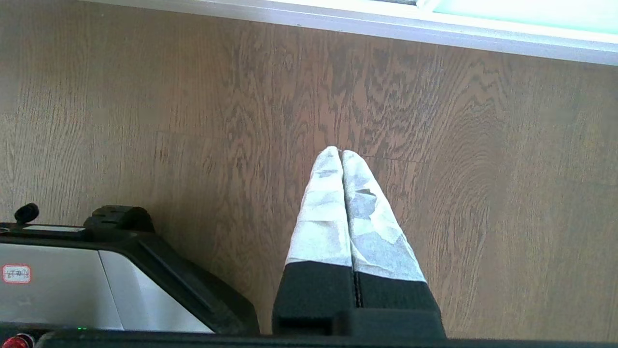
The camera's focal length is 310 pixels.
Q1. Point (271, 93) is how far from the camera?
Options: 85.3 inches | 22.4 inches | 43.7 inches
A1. 22.4 inches

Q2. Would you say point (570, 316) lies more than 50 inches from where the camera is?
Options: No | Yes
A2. No

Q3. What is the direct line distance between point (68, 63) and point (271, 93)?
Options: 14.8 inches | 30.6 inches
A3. 14.8 inches

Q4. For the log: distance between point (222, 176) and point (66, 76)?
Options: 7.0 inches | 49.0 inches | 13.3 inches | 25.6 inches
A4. 13.3 inches

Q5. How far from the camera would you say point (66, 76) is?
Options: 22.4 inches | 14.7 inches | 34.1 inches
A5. 22.4 inches

